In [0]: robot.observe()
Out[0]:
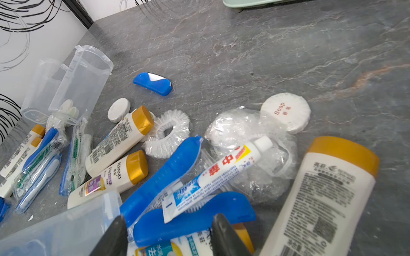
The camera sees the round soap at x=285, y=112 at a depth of 22.0 centimeters.
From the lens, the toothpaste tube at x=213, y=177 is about 14.5 centimeters away.
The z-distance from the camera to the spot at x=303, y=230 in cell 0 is 15.8 centimeters.
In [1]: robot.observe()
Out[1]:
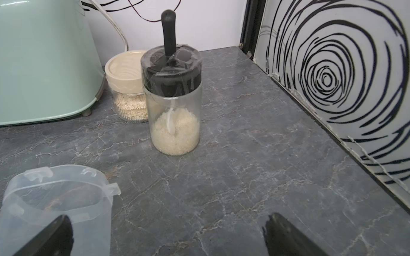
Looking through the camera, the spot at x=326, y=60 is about 34.7 centimeters away.
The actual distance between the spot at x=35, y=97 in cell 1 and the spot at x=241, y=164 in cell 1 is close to 27.5 centimeters.
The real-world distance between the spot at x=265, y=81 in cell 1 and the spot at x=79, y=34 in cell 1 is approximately 30.9 centimeters.
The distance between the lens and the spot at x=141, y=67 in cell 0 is 38.9 centimeters.
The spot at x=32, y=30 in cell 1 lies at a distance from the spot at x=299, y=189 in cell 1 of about 32.8 centimeters.
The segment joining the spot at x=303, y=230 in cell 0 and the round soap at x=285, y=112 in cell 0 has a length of 10.2 centimeters.
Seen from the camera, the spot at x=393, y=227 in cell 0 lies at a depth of 16.5 centimeters.
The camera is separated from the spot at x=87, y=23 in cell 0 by 70.9 centimeters.
